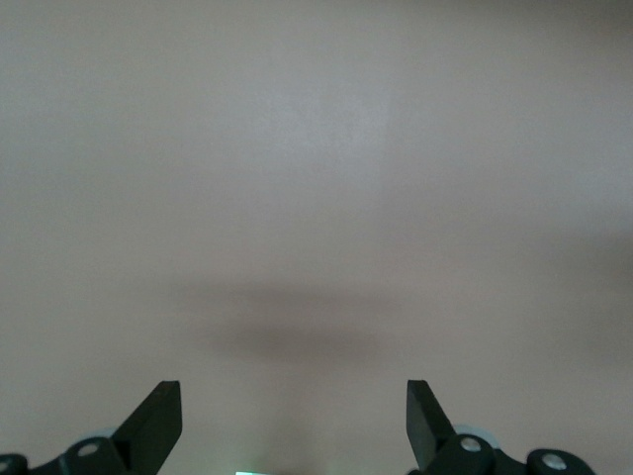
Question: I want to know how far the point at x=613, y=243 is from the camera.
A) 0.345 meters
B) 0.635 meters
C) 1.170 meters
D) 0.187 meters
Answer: B)

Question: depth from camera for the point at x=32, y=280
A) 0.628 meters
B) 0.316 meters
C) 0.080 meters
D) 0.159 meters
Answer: A)

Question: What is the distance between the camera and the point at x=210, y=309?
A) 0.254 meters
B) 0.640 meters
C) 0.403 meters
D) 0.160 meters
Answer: B)

